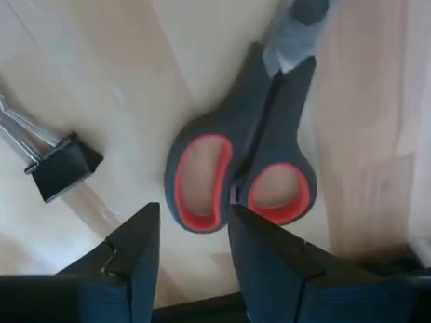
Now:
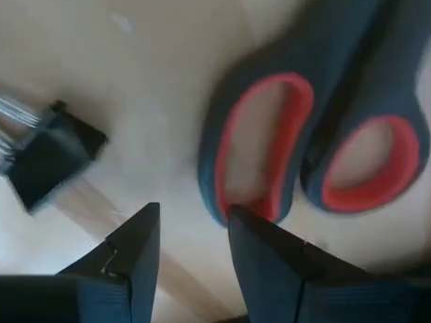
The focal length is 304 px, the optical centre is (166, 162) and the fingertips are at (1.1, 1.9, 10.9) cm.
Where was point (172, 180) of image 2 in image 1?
[144, 187]
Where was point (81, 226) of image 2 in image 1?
[78, 215]
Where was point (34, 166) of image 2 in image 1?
[52, 171]
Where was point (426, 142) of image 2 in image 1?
[313, 182]
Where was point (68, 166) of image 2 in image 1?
[74, 173]
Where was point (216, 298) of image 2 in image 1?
[178, 287]
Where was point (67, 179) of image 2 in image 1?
[73, 183]
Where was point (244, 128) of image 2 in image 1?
[192, 164]
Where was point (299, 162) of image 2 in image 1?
[228, 190]
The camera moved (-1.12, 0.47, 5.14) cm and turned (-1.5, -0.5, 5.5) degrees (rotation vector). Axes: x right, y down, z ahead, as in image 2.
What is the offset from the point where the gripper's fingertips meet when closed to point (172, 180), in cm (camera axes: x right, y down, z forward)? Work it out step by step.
Match in image 1: (144, 187)
Lens distortion: small
With the camera's turn undone = (144, 187) rotated by (1.5, 0.5, -5.5) degrees = (149, 181)
Parallax in x = 149 - 172 = -23 px
Pixels from centre = 149 - 166 = -17 px
Depth = (focal length * move right - pixels from centre * move ahead) / parallax = (304 * (-1.12) - (-17) * 5.14) / (-23) = (-340.48 - (-87.38)) / (-23) = -253.1 / (-23) = 11.0 cm
Right of the camera = (x - centre x) * depth / focal length = (172 - 166) * 11.0 / 304 = 0.2 cm
Down from the camera = (y - centre y) * depth / focal length = (180 - 162) * 11.0 / 304 = 0.7 cm
From the fingertips = (right, down, depth) - fingertips = (0.2, 0.7, 11.0) - (1.1, 1.9, 10.9) = (-0.9, -1.2, 0.1) cm
If I closed now, would that point be between the fingertips? maybe
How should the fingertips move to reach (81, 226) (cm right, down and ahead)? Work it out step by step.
Match in image 1: (78, 215)
Lens distortion: small
With the camera's turn undone = (78, 215) rotated by (1.5, 0.5, -5.5) degrees = (86, 215)
Parallax in y = 215 - 226 = -11 px
Pixels from centre = 215 - 162 = 53 px
Depth = (focal length * move down - pixels from centre * move ahead) / parallax = (304 * 0.47 - 53 * 5.14) / (-11) = (142.88 - 272.42) / (-11) = -129.54 / (-11) = 11.8 cm
Right of the camera = (x - centre x) * depth / focal length = (81 - 166) * 11.8 / 304 = -3.3 cm
Down from the camera = (y - centre y) * depth / focal length = (226 - 162) * 11.8 / 304 = 2.5 cm
From the fingertips = (right, down, depth) - fingertips = (-3.3, 2.5, 11.8) - (1.1, 1.9, 10.9) = (-4.4, 0.6, 0.9) cm
If I closed now, would that point be between the fingertips? maybe
